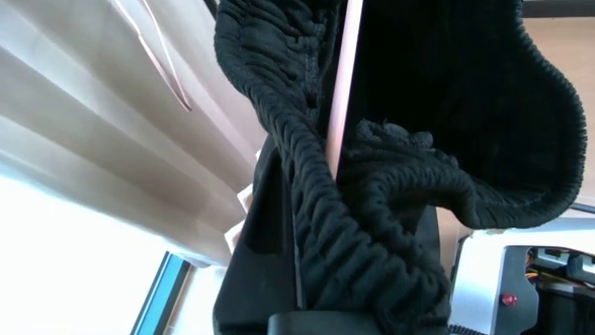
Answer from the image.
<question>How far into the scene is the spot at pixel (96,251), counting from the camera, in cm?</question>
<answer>104.7cm.</answer>
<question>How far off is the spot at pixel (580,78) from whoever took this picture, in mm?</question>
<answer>1288mm.</answer>
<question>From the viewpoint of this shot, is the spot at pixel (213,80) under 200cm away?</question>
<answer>Yes.</answer>
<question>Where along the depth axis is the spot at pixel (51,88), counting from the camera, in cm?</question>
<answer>58.7cm.</answer>
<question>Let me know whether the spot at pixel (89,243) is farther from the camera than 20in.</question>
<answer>Yes.</answer>
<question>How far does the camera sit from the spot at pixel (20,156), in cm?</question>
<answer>56.1cm.</answer>
